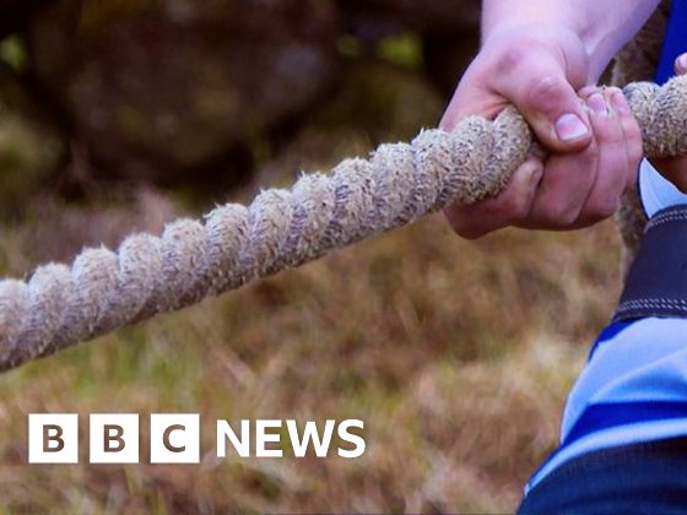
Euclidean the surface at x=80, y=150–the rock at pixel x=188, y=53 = 0.22 meters
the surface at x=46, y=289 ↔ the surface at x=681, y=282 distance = 0.45 meters
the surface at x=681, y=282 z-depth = 1.50 meters
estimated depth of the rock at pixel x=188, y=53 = 3.05 meters
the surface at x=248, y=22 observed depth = 3.08 meters
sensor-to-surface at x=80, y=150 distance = 3.17 meters
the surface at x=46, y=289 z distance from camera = 1.15 meters
